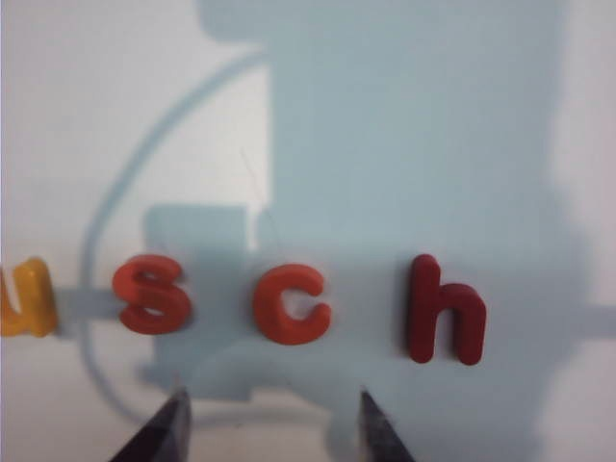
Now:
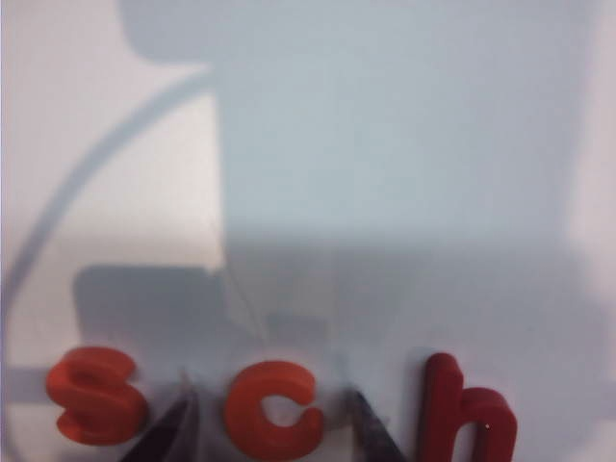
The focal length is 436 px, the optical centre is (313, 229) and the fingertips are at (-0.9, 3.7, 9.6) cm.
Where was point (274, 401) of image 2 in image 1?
[291, 294]
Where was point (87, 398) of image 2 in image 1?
[144, 294]
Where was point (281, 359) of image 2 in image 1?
[298, 263]
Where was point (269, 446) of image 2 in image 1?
[286, 331]
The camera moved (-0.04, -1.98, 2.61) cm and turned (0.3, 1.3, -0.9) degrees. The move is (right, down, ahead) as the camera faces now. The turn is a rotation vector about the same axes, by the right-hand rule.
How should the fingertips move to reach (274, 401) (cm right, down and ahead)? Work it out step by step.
Match in image 1: (291, 294)
Lens distortion: small
With the camera's turn undone = (291, 294) rotated by (-0.3, -1.3, 0.9) degrees = (280, 296)
Disparity in y = 296 - 401 = -105 px
Pixels from centre = 296 - 229 = 67 px
Depth = (focal length × move down - pixels from centre × move ahead) / disparity = (436 × (-1.98) - 67 × 2.61) / (-105) = (-863.28 - 174.87) / (-105) = -1038.15 / (-105) = 9.9 cm
Right of the camera = (x - centre x) × depth / focal length = (274 - 313) × 9.9 / 436 = -0.9 cm
Down from the camera = (y - centre y) × depth / focal length = (401 - 229) × 9.9 / 436 = 3.9 cm
Offset = (right, down, depth) - fingertips = (-0.9, 3.9, 9.9) - (-0.9, 3.7, 9.6) = (0.0, 0.2, 0.3) cm
Between the fingers? yes
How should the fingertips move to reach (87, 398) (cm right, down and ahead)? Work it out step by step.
Match in image 1: (144, 294)
Lens distortion: small
With the camera's turn undone = (144, 294) rotated by (-0.3, -1.3, 0.9) degrees = (131, 294)
Disparity in y = 294 - 398 = -104 px
Pixels from centre = 294 - 229 = 65 px
Depth = (focal length × move down - pixels from centre × move ahead) / disparity = (436 × (-1.98) - 65 × 2.61) / (-104) = (-863.28 - 169.65) / (-104) = -1032.93 / (-104) = 9.9 cm
Right of the camera = (x - centre x) × depth / focal length = (87 - 313) × 9.9 / 436 = -5.1 cm
Down from the camera = (y - centre y) × depth / focal length = (398 - 229) × 9.9 / 436 = 3.8 cm
Offset = (right, down, depth) - fingertips = (-5.1, 3.8, 9.9) - (-0.9, 3.7, 9.6) = (-4.2, 0.1, 0.3) cm
Between the fingers? maybe
